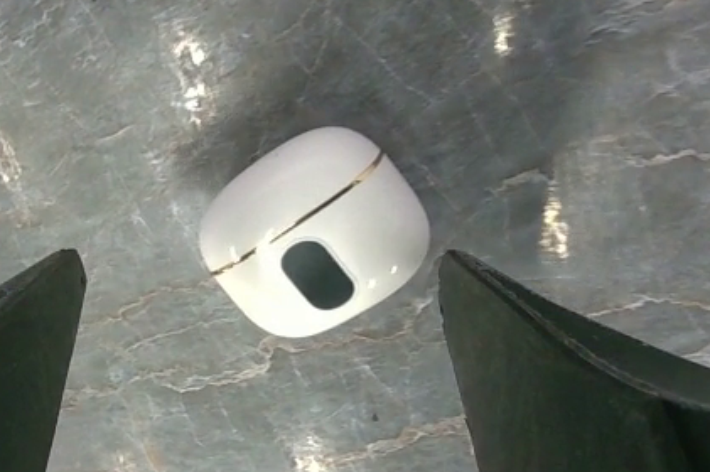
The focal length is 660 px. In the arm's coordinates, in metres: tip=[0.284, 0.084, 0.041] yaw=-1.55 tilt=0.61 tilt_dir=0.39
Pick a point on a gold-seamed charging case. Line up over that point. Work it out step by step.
Gold-seamed charging case: pixel (314, 230)
Spot straight below the gripper: (267, 254)
Offset right in the image ~ 0.011 m
Offset up in the image ~ 0.008 m
Image right, in the arm's axes = (cos(yaw), sin(yaw)) = (cos(-1.55), sin(-1.55)) = (0.021, -1.000)
Image up, in the arm's axes = (-sin(yaw), cos(yaw)) = (1.000, 0.021)
Move = offset right * image right + offset up * image up = 0.011 * (0.021, -1.000) + 0.008 * (1.000, 0.021) = (0.008, -0.011) m
New position = tip + move = (0.284, 0.084) + (0.008, -0.011) = (0.292, 0.073) m
Distance to move = sqrt(0.008**2 + (-0.011)**2) = 0.014 m
Lined up before moving (within 0.02 m)? 0.014 < 0.02, so yes
